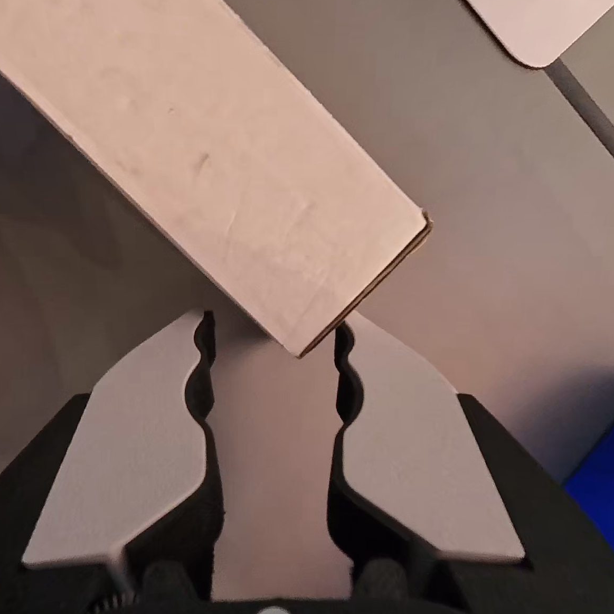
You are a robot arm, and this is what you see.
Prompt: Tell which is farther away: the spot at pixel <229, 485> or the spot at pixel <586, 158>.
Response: spot at pixel <586, 158>

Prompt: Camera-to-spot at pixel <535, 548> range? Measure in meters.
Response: 0.063

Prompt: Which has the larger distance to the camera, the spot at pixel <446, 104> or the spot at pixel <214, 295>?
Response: spot at pixel <446, 104>

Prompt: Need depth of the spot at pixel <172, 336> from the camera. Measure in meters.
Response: 0.112

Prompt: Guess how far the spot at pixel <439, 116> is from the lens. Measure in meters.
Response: 0.294

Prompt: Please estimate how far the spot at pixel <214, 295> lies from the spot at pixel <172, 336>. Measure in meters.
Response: 0.100

